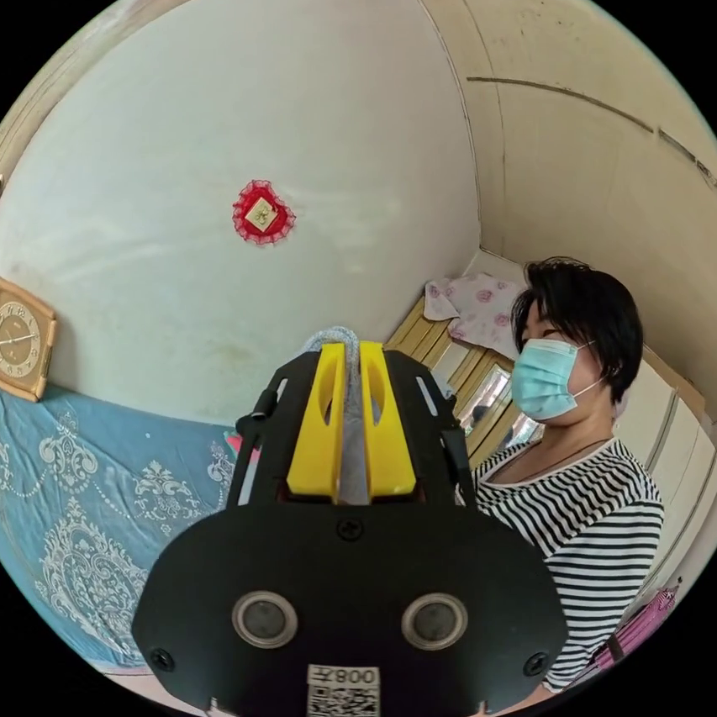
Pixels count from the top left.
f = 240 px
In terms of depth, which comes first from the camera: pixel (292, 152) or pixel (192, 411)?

pixel (292, 152)

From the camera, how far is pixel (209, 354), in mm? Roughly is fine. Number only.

882

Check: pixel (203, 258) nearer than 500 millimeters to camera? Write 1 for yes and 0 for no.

0

